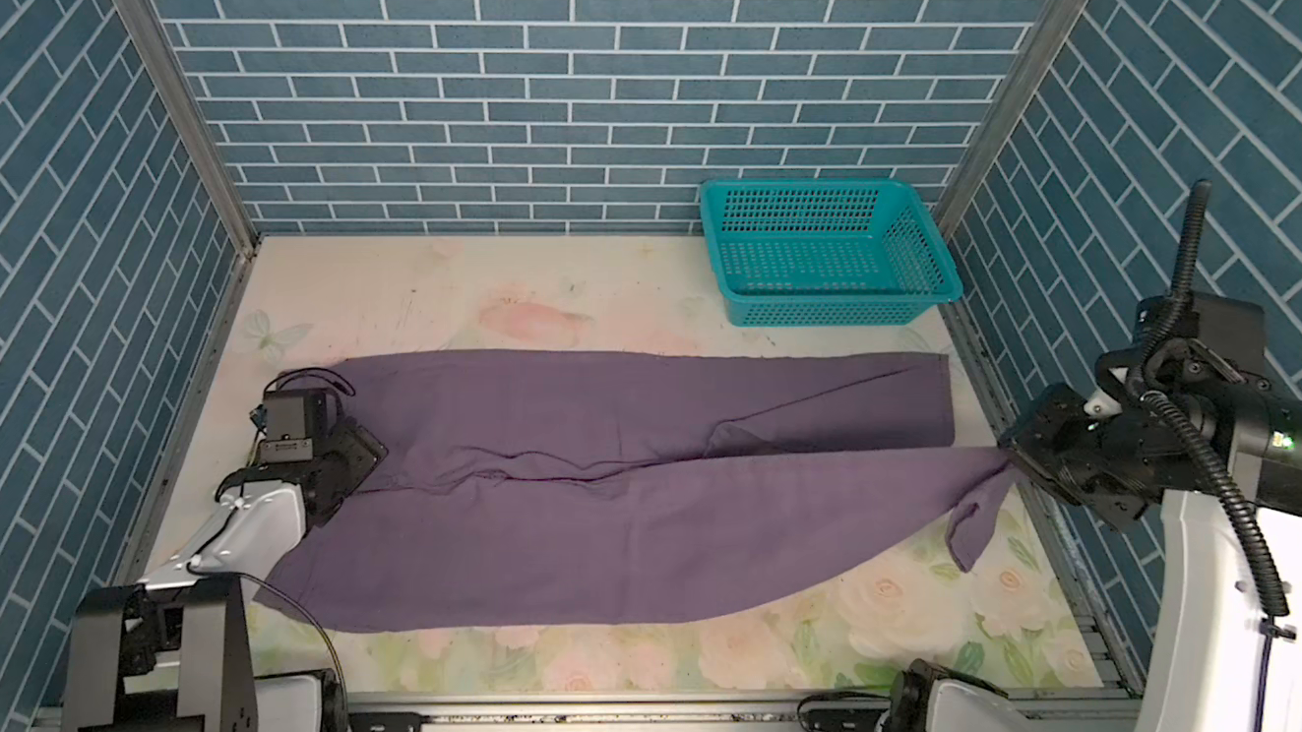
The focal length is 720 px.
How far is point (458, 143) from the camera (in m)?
1.122
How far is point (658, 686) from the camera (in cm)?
79.8
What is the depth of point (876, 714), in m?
0.770
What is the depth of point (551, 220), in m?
1.254
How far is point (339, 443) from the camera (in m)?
0.834
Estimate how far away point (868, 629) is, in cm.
84.3
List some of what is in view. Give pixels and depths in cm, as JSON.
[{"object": "teal plastic basket", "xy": [857, 253], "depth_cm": 121.8}]
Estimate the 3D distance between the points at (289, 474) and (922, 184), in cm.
104.3
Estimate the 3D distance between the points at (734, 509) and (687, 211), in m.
0.518
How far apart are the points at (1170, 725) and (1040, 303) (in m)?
0.746
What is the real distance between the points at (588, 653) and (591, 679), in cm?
2.7
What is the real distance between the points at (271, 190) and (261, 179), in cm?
2.5
